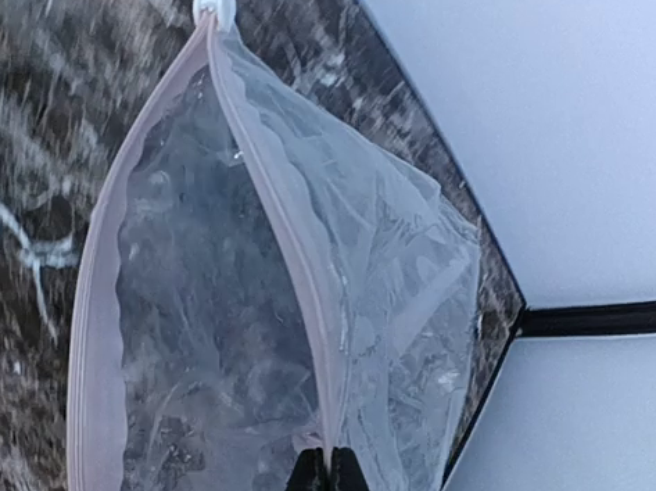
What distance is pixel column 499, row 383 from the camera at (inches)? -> Approximately 23.0 in.
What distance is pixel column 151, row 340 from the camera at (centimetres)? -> Roughly 26.4 cm.
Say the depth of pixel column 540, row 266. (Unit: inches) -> The depth is 22.1 in.
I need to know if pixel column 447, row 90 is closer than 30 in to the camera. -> yes
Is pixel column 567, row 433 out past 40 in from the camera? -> no
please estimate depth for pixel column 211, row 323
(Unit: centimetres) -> The camera is 29.0 cm from pixel column 211, row 323.
